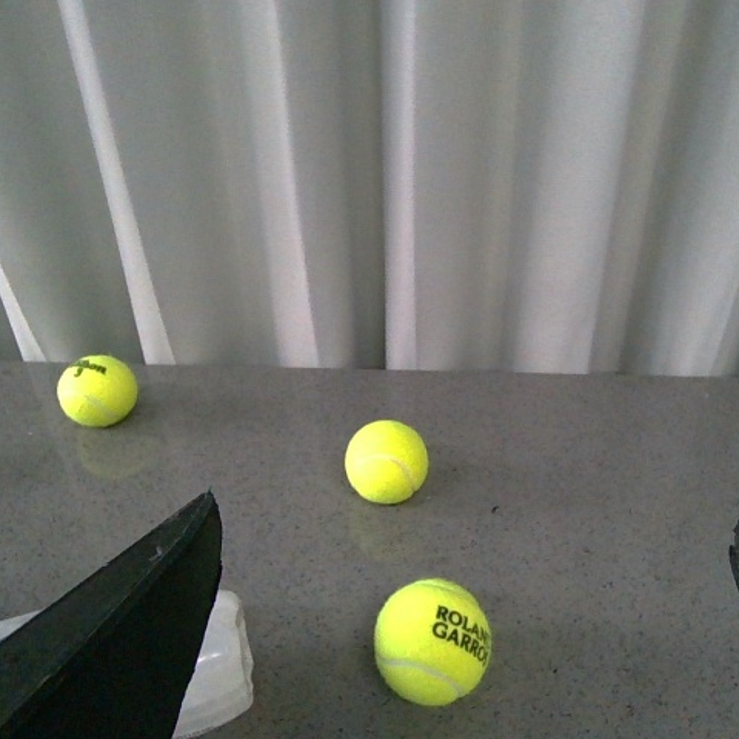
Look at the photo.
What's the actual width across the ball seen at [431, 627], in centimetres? Close to 6.7 centimetres.
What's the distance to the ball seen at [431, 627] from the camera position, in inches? Approximately 13.2 inches.
